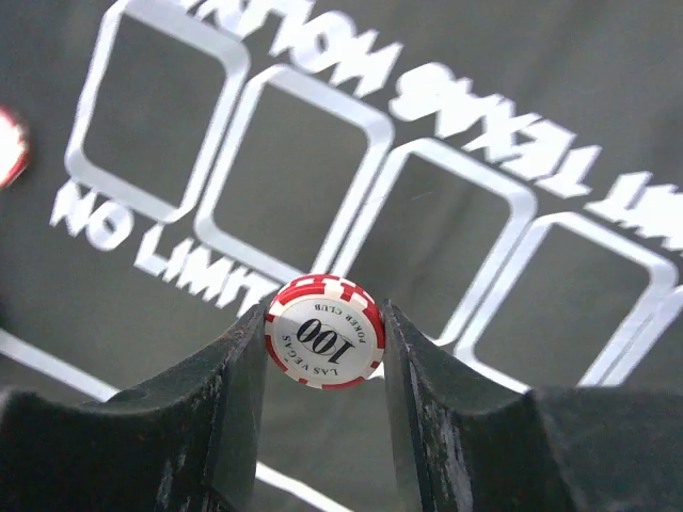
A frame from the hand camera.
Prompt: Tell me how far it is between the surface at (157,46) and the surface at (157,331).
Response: Best guess: 15.3 cm.

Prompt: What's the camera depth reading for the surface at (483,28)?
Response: 18.5 cm.

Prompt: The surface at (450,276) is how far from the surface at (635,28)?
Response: About 13.5 cm apart.

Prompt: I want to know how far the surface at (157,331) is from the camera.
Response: Its depth is about 24.4 cm.

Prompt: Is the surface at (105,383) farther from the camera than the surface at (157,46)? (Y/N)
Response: Y

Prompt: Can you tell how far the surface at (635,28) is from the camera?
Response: It's about 17.9 cm away.

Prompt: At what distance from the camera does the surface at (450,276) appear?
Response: 21.6 cm.

